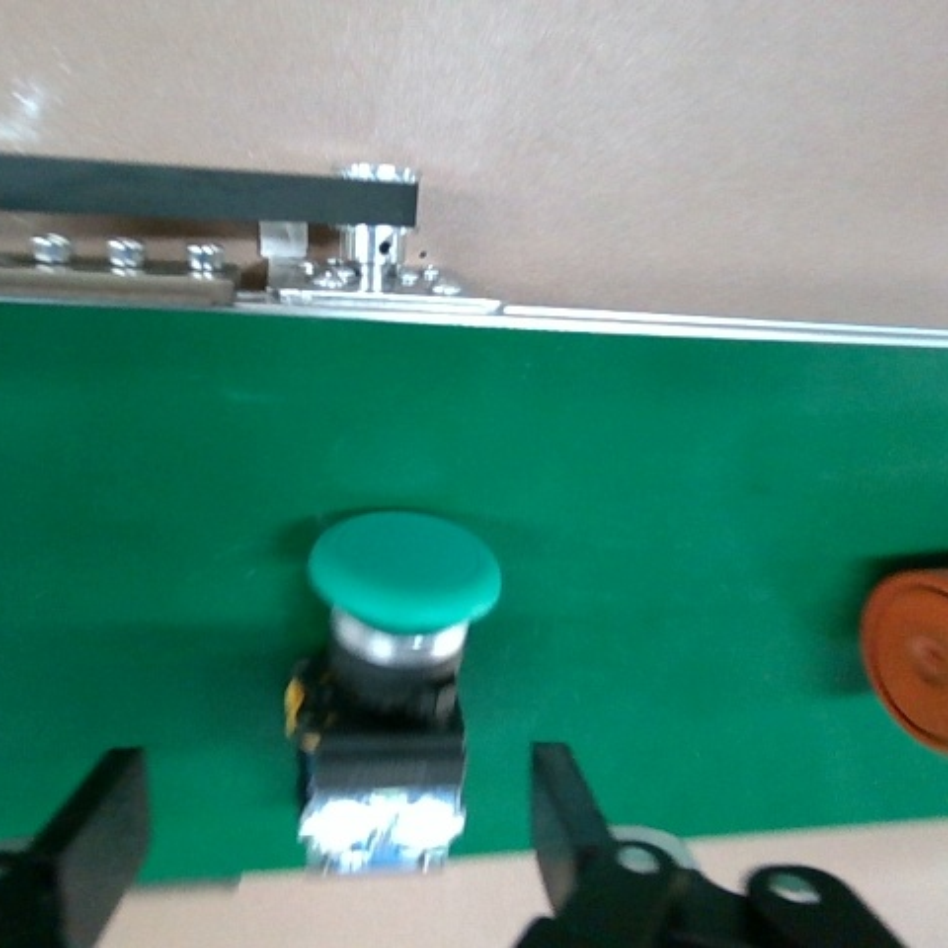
Expressed in the hand's own frame, the displacement to the green-capped button at [394, 682] is 1.1 cm to the right, 1.9 cm up and 0.1 cm forward.
